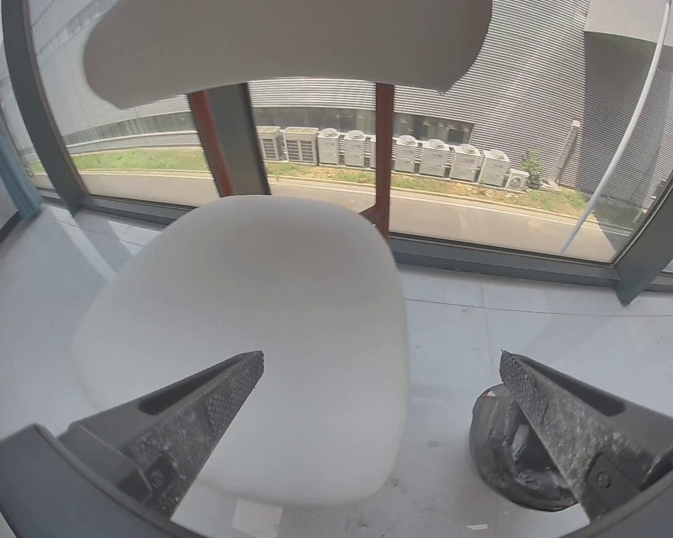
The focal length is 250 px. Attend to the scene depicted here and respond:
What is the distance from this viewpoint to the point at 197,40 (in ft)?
0.547

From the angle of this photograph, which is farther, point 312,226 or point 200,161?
point 200,161

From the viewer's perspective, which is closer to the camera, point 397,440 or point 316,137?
point 397,440

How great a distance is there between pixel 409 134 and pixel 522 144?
0.307 metres

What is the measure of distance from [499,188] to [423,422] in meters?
0.660

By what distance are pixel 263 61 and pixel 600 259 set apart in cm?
122.3

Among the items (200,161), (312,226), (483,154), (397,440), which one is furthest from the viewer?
(200,161)

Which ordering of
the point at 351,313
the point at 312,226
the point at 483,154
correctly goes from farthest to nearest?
the point at 483,154
the point at 312,226
the point at 351,313

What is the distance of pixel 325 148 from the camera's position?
0.661 metres

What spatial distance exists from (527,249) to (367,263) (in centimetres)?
78.3

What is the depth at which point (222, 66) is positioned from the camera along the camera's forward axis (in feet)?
0.645

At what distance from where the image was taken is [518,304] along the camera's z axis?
681mm

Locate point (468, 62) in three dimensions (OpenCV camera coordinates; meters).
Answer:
(0.102, -0.164, 0.141)

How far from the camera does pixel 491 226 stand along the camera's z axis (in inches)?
28.00

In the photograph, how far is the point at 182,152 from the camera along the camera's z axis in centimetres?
76.7

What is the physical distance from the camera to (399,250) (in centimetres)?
79.4

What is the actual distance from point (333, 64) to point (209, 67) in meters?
0.134

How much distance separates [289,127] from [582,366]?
44.24 inches

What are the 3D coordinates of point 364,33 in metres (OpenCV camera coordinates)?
(0.016, -0.184, 0.145)

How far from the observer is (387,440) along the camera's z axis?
18.0cm

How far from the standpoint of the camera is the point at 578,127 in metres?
0.395

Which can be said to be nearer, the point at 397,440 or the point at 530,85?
the point at 397,440

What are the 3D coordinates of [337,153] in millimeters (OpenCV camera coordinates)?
(-2, -324, 663)
